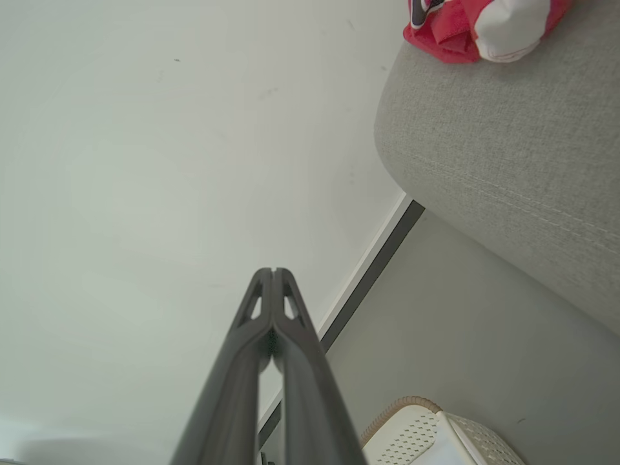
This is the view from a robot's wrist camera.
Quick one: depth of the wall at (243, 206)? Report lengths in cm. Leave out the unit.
66.9

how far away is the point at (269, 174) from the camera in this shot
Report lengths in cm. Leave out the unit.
65.4

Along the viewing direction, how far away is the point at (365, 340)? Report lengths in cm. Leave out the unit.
79.0

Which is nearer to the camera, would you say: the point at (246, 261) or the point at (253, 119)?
point at (253, 119)

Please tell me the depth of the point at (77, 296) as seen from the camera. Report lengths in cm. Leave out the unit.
65.7

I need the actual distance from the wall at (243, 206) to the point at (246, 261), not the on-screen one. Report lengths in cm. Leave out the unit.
13.5

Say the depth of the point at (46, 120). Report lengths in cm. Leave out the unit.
51.4

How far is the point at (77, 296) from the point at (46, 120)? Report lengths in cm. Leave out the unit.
38.4

